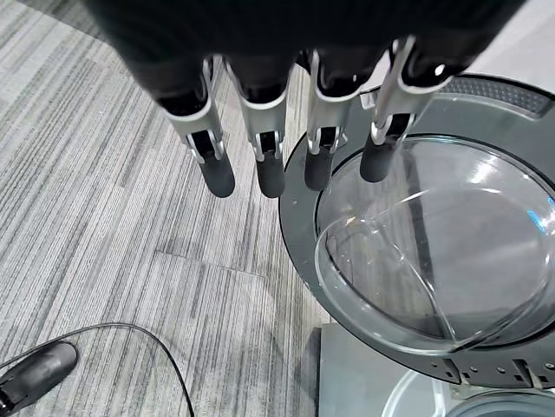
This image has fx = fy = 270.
Question: From the camera, how far is the point at (231, 316), in centimetres?
Answer: 62.5 centimeters

Question: Report the point-to-point distance between the point at (196, 22) and the point at (274, 358). (Unit: centimetres)
Answer: 69.5 centimeters

Question: quick q: the point at (254, 258) farther from cam than the point at (179, 403)? Yes or no?
Answer: yes

Question: what is the distance from camera to the point at (274, 358) minus the distance to the point at (280, 206)
(Unit: centimetres)
Answer: 22.3 centimeters

Question: Need depth of the point at (44, 317) from the camera. (Unit: centimetres)
Answer: 46.4 centimeters

Question: Where along the depth axis is the point at (196, 22), counting from the camera, in centimetres?
Answer: 5.5 centimeters

